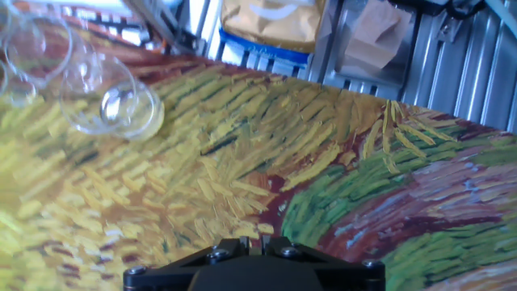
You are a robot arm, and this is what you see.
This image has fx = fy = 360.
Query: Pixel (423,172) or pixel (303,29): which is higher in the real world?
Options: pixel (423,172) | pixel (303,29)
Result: pixel (303,29)
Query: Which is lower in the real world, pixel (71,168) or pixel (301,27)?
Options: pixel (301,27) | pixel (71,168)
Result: pixel (71,168)
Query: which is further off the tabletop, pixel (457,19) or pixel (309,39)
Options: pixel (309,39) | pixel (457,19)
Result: pixel (309,39)
